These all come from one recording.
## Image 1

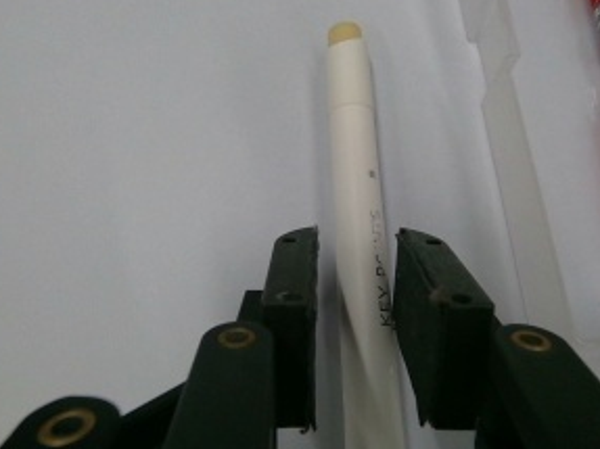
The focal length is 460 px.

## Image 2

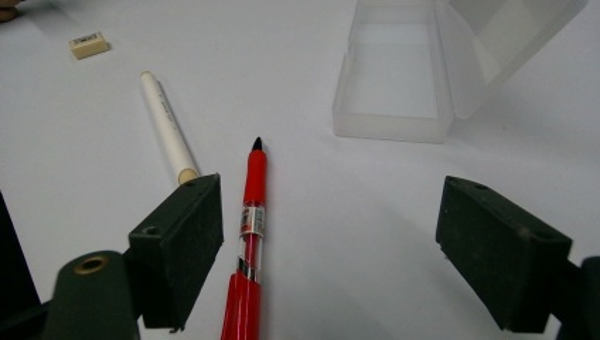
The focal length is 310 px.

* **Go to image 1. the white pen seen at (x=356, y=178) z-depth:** 115 millimeters
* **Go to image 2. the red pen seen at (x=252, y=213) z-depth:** 156 millimeters
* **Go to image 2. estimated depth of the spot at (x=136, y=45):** 326 millimeters
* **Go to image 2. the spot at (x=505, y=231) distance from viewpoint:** 69 millimeters
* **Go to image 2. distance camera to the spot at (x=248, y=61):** 280 millimeters
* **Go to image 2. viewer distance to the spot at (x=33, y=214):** 182 millimeters
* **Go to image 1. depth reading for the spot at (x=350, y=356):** 104 millimeters
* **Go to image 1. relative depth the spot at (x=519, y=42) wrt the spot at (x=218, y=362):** 80 millimeters
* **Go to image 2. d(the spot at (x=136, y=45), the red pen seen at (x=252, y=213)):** 274 millimeters
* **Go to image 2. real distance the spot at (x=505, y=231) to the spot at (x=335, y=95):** 159 millimeters
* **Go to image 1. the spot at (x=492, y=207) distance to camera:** 123 millimeters
